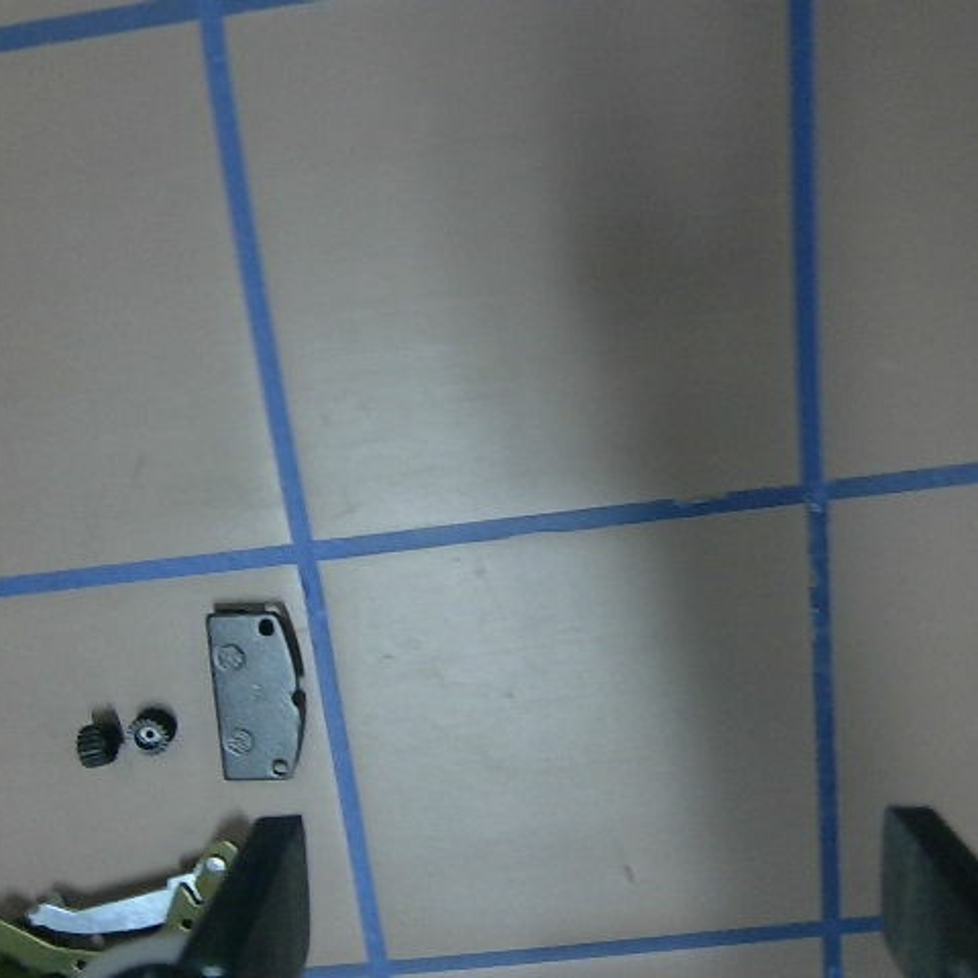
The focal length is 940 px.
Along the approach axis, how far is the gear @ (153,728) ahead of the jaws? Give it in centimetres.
The approach depth from the fingertips to the gear @ (153,728) is about 29.9 centimetres.
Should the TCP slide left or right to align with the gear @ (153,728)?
With the gripper as reference, the gear @ (153,728) sits to the left.
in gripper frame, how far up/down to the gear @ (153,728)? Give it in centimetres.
For the arm to point straight at the gear @ (153,728), its up/down shift in the tool frame is 9.4 centimetres down.
